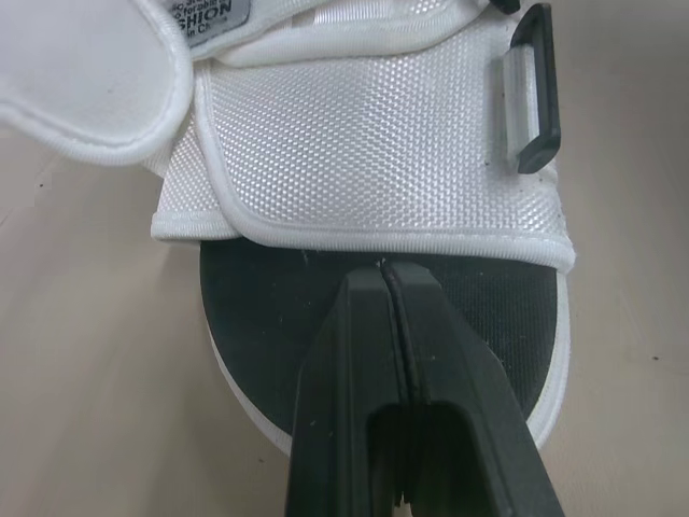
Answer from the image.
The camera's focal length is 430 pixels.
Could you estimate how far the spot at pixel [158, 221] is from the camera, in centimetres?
~11.0 centimeters.

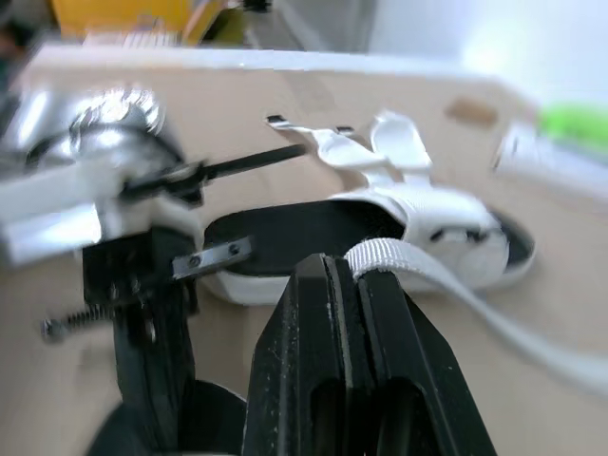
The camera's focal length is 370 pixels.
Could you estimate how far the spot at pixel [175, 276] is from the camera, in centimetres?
~17.7 centimeters.

